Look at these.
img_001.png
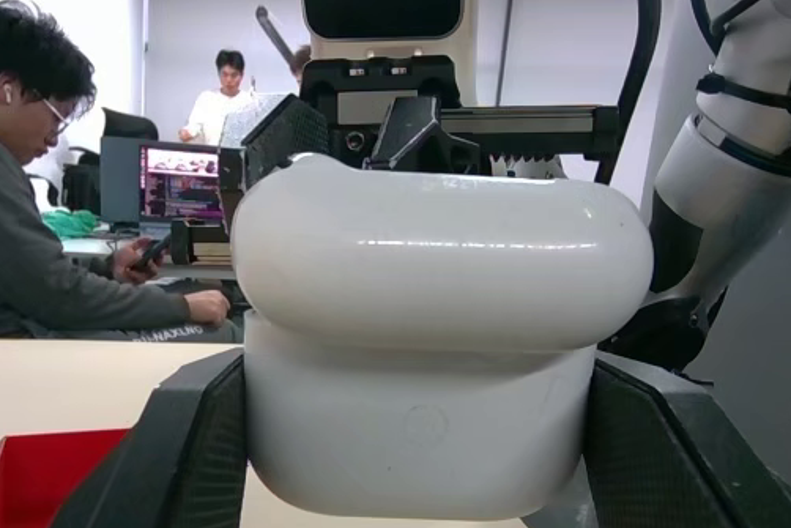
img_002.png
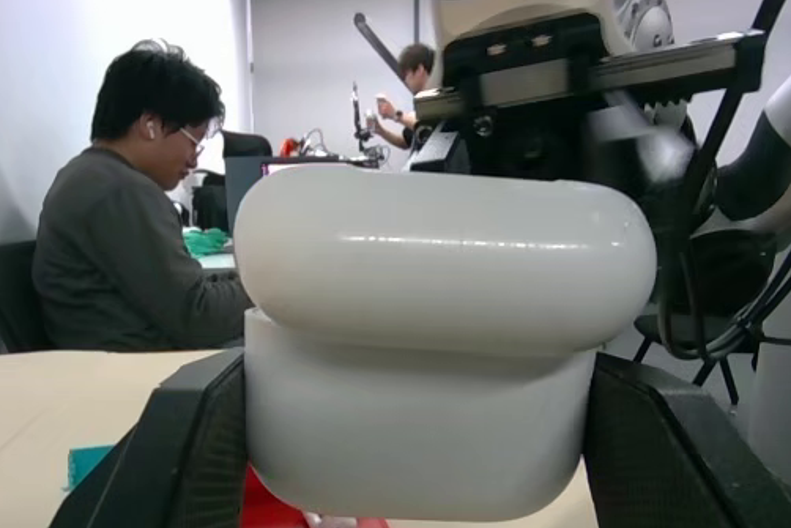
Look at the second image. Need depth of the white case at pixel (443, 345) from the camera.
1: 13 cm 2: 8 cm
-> 2
